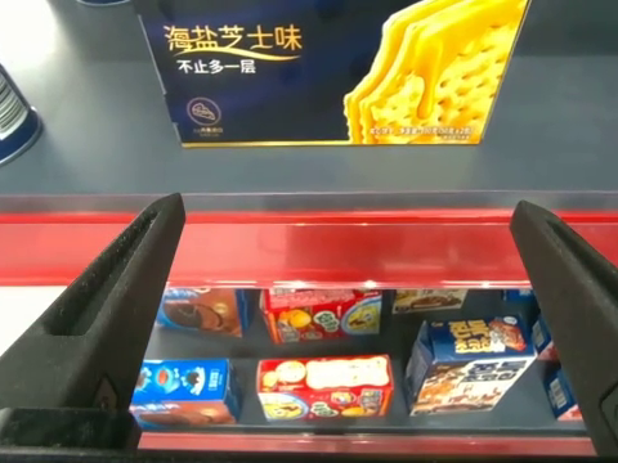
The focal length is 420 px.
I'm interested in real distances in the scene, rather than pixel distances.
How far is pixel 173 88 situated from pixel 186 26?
31 mm

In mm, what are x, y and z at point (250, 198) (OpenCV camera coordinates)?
(-28, -16, 204)

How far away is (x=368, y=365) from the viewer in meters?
0.468

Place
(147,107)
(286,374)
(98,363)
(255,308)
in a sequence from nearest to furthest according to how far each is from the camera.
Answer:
(98,363) < (147,107) < (286,374) < (255,308)

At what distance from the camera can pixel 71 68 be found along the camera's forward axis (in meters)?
0.275

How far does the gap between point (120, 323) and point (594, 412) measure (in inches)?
3.91

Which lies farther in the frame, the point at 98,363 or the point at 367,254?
the point at 367,254

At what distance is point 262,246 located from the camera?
0.688 feet

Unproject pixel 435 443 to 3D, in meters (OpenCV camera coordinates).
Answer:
(0.149, 0.249, 0.486)

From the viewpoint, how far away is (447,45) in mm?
177

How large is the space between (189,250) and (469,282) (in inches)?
5.58

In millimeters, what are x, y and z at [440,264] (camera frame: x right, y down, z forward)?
(66, 16, 209)

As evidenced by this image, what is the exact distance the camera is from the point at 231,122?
21.2 cm

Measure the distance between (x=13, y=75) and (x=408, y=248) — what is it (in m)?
0.271

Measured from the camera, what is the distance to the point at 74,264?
21.2 centimetres

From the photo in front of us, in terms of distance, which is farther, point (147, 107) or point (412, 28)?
point (147, 107)

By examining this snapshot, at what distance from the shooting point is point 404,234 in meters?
0.204

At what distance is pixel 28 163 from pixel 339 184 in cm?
16.3

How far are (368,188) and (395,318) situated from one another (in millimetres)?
410

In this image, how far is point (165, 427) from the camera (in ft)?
1.618

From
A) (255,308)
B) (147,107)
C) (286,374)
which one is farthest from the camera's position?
(255,308)

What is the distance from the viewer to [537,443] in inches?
18.96

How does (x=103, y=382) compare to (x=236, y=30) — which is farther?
(x=236, y=30)
